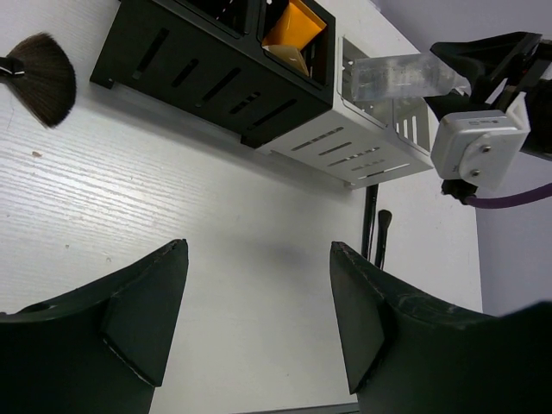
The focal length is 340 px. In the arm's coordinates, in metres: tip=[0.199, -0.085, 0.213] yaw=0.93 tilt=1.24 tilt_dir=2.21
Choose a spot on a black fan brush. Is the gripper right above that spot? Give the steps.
Black fan brush: pixel (37, 69)
Going straight down, the gripper lands at: (119, 272)
Error right in the image ≈ -0.088 m
Error up in the image ≈ 0.163 m
Image right, in the arm's axes = (cos(yaw), sin(yaw)) = (cos(0.93), sin(0.93)) = (0.598, 0.802)
Image up, in the arm's axes = (-sin(yaw), cos(yaw)) = (-0.802, 0.598)
Move = error right · image right + error up · image up = -0.088 · (0.598, 0.802) + 0.163 · (-0.802, 0.598) = (-0.183, 0.027) m
Goal = tip + move = (0.199, -0.085) + (-0.183, 0.027) = (0.016, -0.058) m
Length of the move = √((-0.183)² + 0.027²) = 0.185 m
Lined up (within 0.02 m)? 0.185 ≥ 0.02, so no
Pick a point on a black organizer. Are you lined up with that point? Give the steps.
Black organizer: pixel (192, 53)
Going straight down, the gripper lands at: (119, 272)
Error right in the image ≈ 0.004 m
Error up in the image ≈ 0.163 m
Image right, in the arm's axes = (cos(yaw), sin(yaw)) = (cos(0.93), sin(0.93)) = (0.598, 0.802)
Image up, in the arm's axes = (-sin(yaw), cos(yaw)) = (-0.802, 0.598)
Move = error right · image right + error up · image up = 0.004 · (0.598, 0.802) + 0.163 · (-0.802, 0.598) = (-0.128, 0.101) m
Goal = tip + move = (0.199, -0.085) + (-0.128, 0.101) = (0.071, 0.016) m
Length of the move = √((-0.128)² + 0.101²) = 0.163 m
Lined up (within 0.02 m)? 0.163 ≥ 0.02, so no
